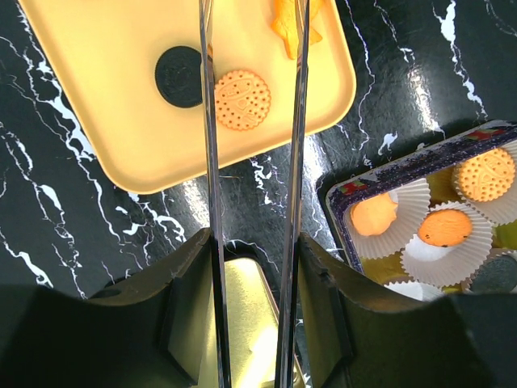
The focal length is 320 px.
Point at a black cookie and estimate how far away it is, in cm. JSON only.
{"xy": [178, 77], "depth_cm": 24.5}
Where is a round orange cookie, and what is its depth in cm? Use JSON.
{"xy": [241, 99], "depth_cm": 25.0}
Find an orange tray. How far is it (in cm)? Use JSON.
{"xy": [98, 121], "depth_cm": 26.2}
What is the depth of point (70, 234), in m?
0.293
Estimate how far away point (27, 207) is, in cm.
28.6
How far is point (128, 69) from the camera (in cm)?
25.3
